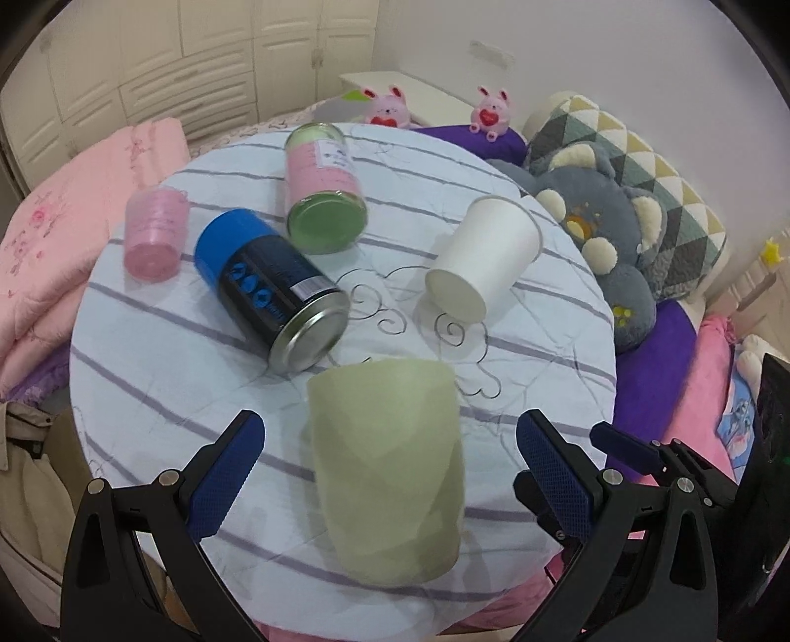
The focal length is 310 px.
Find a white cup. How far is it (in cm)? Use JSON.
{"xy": [497, 239], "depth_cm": 20.0}
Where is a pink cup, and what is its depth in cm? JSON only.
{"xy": [157, 213], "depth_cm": 19.0}
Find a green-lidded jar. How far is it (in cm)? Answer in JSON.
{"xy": [327, 210], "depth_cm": 21.1}
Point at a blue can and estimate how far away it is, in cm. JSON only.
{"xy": [281, 300], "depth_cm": 15.4}
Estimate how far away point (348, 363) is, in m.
0.202
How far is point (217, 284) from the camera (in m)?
0.172
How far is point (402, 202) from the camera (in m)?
0.292
